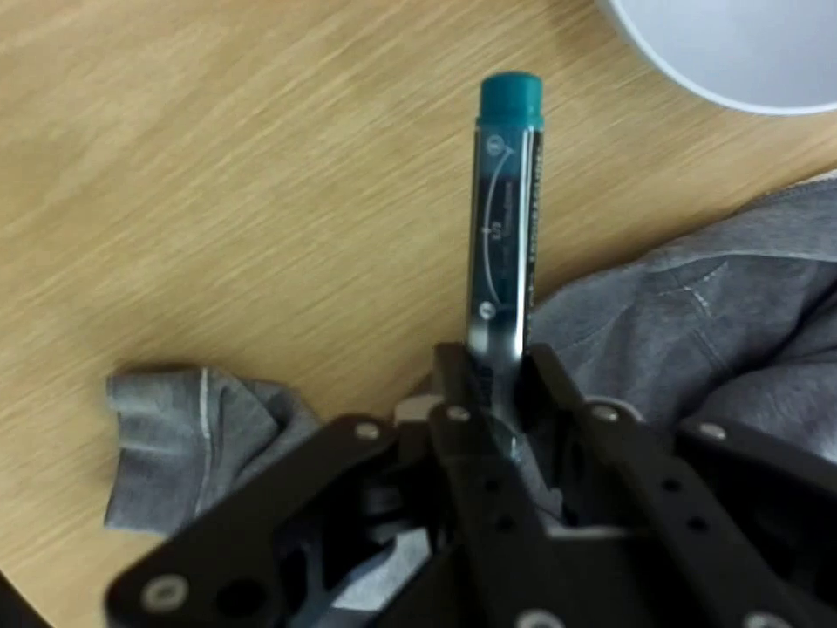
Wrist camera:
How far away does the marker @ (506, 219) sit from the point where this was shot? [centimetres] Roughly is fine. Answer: ~15cm.
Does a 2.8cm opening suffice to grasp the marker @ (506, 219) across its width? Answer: Yes.
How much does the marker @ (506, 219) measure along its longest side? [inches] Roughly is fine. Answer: ~3in.
